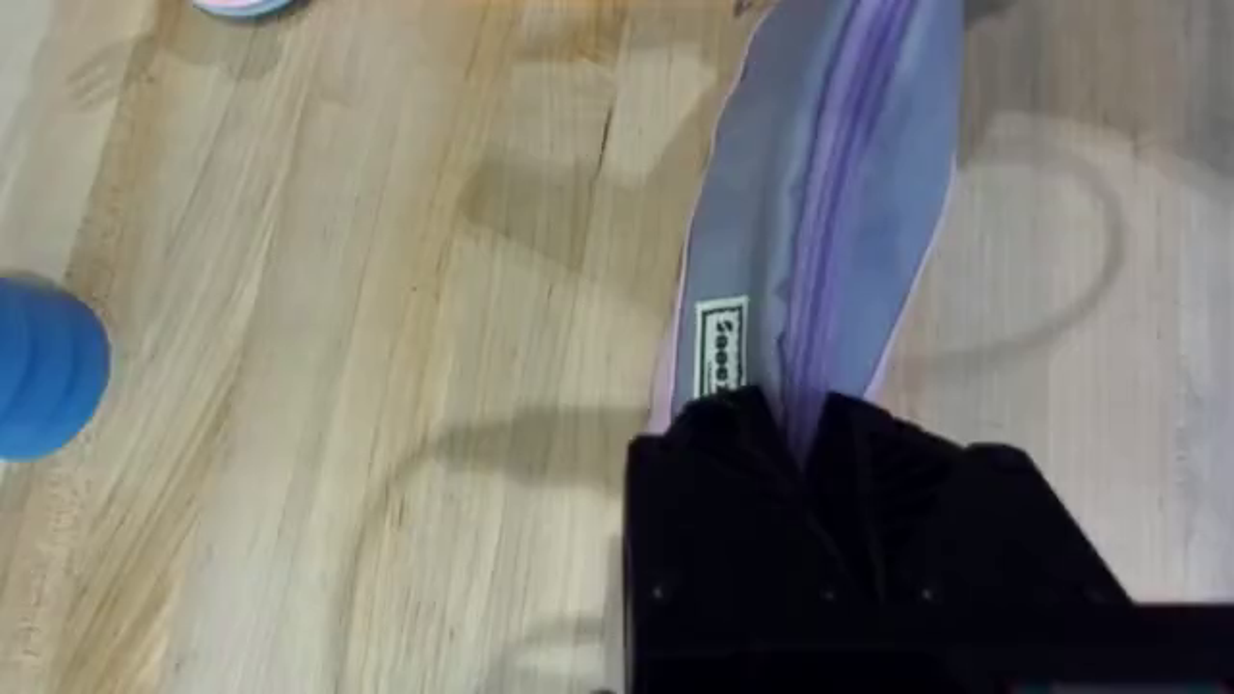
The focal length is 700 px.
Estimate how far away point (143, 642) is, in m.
0.276
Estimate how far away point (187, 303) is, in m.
0.302
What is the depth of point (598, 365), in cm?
28.1
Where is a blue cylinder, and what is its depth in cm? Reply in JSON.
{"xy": [53, 336], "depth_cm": 27.6}
